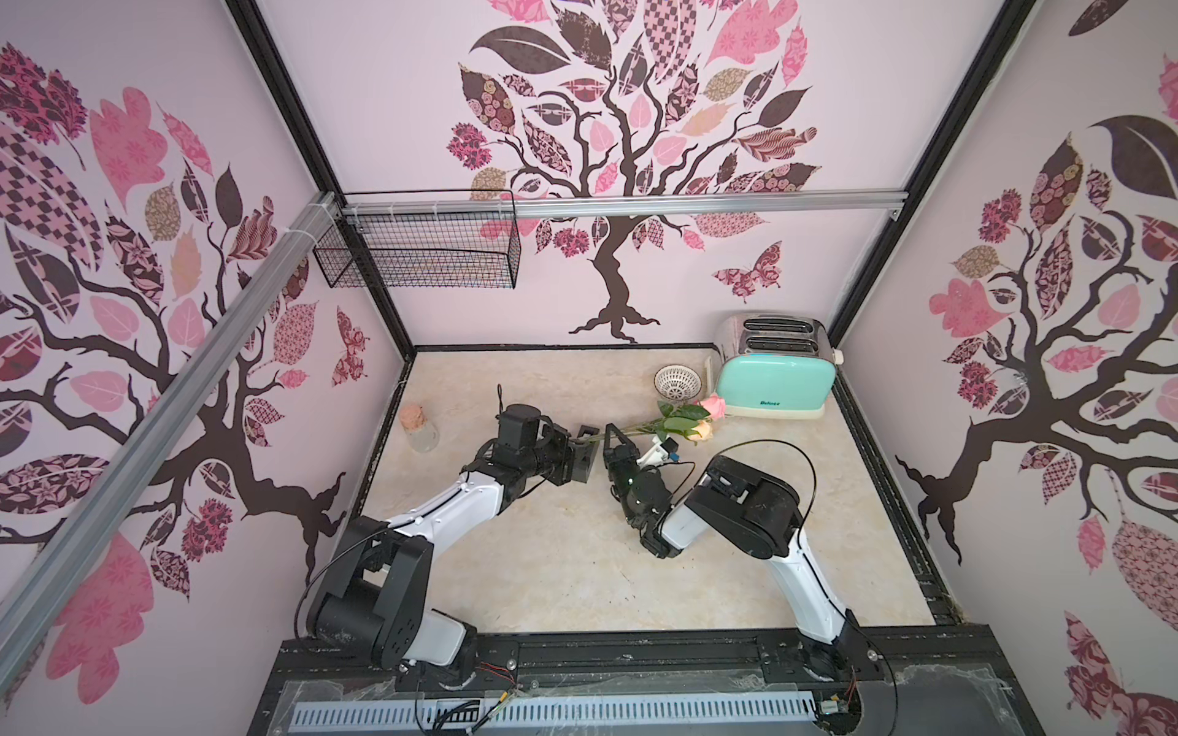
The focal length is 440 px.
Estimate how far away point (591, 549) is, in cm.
88.4
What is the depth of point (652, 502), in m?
0.73
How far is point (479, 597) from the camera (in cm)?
83.3
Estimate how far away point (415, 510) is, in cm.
51.8
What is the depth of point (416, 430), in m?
0.98
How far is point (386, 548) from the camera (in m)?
0.48
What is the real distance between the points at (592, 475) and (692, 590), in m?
0.31
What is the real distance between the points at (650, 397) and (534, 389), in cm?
30.0
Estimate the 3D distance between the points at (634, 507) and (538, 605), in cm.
26.3
